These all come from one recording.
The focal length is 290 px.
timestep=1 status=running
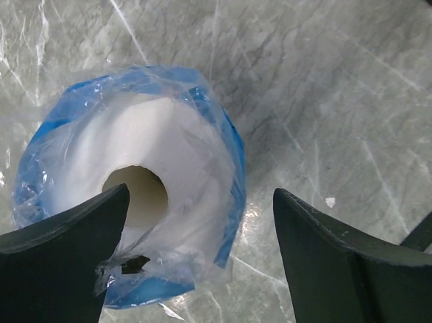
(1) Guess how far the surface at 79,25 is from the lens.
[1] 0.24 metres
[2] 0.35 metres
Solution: 1
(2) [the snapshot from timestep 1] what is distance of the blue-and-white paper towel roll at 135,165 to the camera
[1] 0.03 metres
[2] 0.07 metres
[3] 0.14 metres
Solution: 3
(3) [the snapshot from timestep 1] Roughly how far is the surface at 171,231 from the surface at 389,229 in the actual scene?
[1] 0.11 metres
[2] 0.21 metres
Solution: 2
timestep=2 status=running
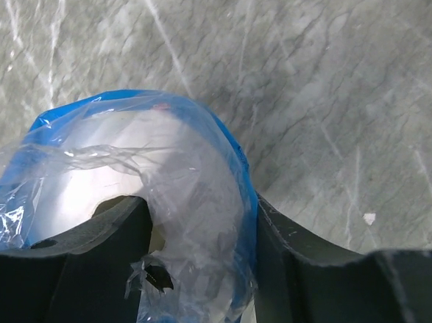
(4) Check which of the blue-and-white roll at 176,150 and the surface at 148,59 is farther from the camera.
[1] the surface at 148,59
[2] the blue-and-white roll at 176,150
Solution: 1
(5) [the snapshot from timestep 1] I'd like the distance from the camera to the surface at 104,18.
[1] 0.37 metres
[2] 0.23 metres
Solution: 2
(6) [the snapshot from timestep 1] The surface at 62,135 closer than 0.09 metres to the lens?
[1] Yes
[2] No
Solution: 2
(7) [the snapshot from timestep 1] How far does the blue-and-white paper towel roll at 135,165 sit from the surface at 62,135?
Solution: 0.04 metres.
